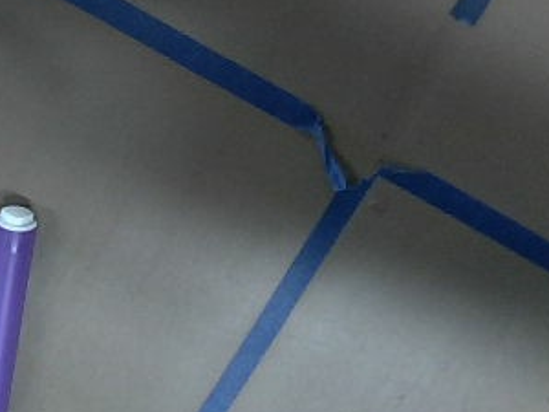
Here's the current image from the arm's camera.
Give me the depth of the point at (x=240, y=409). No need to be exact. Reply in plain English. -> Close to 340 mm.
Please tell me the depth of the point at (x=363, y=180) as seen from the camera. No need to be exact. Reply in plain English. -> 319 mm or so.
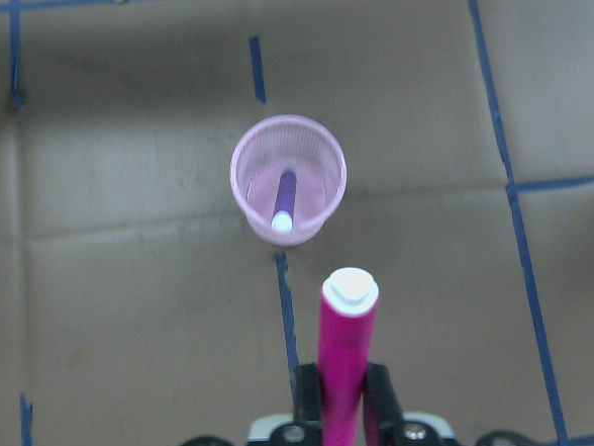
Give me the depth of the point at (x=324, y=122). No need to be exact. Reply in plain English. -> Close to 471 mm.
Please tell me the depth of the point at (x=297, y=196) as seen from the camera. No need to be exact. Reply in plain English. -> 448 mm or so.
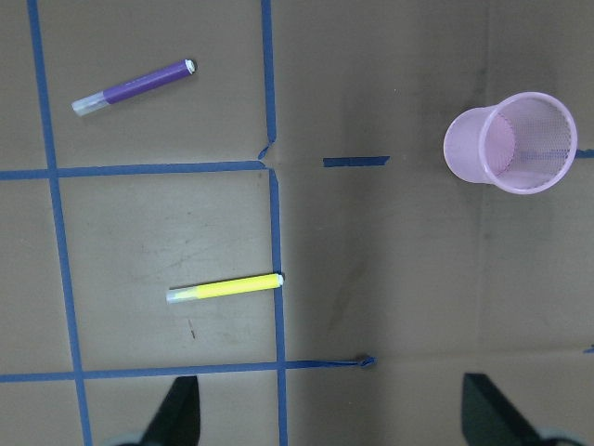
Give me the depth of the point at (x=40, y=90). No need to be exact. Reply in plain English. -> Close to 452 mm.
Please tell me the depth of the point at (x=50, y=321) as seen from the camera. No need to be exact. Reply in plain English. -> 494 mm or so.
